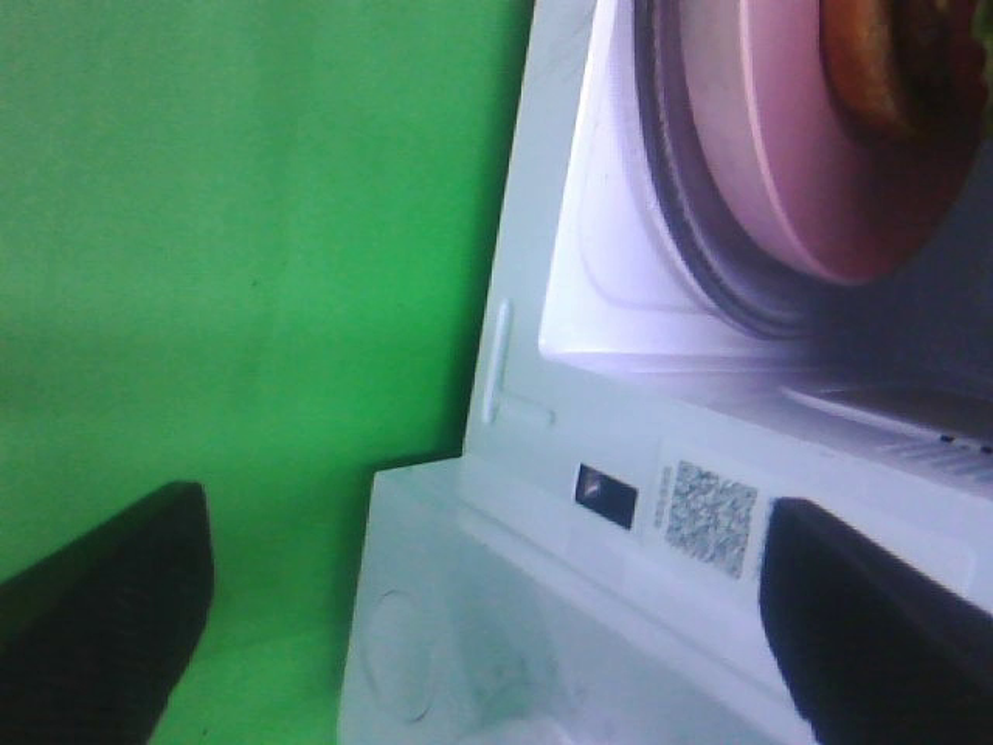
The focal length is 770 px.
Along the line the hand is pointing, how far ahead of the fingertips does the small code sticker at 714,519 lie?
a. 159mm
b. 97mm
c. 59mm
c
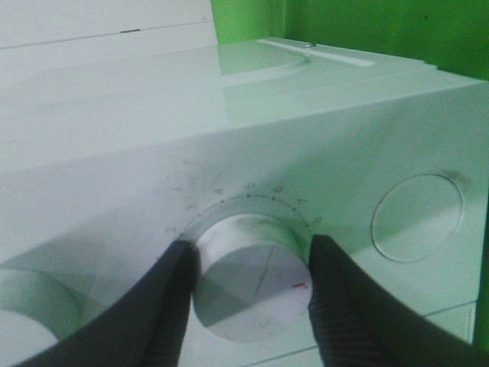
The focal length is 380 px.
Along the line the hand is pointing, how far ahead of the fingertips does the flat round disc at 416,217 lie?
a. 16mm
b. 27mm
a
